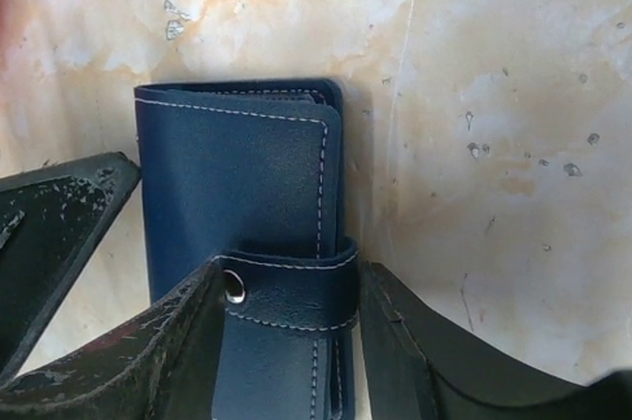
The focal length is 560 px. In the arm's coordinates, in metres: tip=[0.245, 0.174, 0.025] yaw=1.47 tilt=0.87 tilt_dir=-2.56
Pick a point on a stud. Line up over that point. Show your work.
Stud: at (235, 291)
Going straight down, the gripper lands at: (294, 272)
Gap right in the image ≈ -0.014 m
Gap up in the image ≈ -0.006 m
Image right, in the arm's axes = (cos(yaw), sin(yaw)) = (cos(1.47), sin(1.47)) = (0.101, 0.995)
Image up, in the arm's axes = (-sin(yaw), cos(yaw)) = (-0.995, 0.101)
Move = gap right · image right + gap up · image up = -0.014 · (0.101, 0.995) + (-0.006) · (-0.995, 0.101) = (0.005, -0.015) m
New position = tip + move = (0.245, 0.174) + (0.005, -0.015) = (0.250, 0.159) m
Length of the move = √(0.005² + (-0.015)²) = 0.016 m
Lined up before the move (within 0.02 m)? 0.016 < 0.02, so yes
